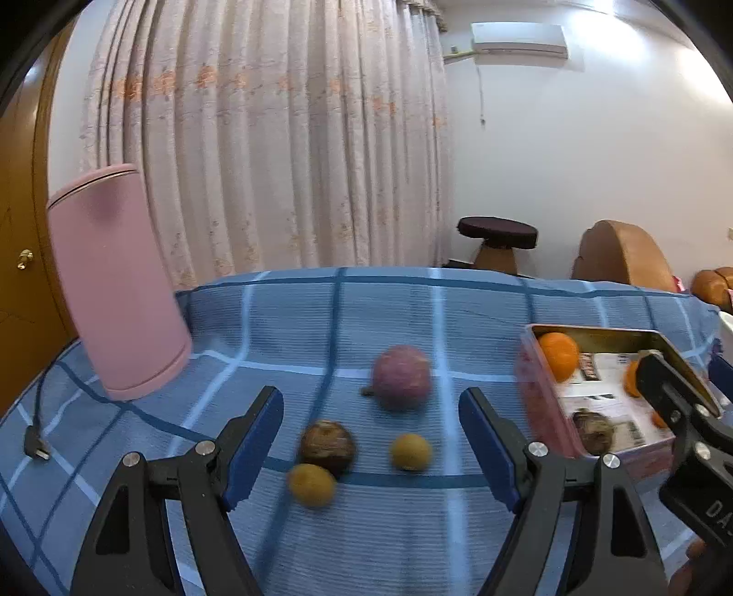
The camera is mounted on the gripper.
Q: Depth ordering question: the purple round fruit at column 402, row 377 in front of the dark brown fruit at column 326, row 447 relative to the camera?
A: nope
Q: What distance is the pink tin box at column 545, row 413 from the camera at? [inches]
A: The depth is 6.3 in.
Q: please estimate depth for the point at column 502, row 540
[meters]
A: Its depth is about 0.109 m.
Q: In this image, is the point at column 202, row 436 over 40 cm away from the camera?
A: nope
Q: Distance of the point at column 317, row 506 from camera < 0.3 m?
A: yep
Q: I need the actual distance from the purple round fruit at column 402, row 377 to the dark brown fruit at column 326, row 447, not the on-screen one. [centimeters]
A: Straight line: 7.0 cm.
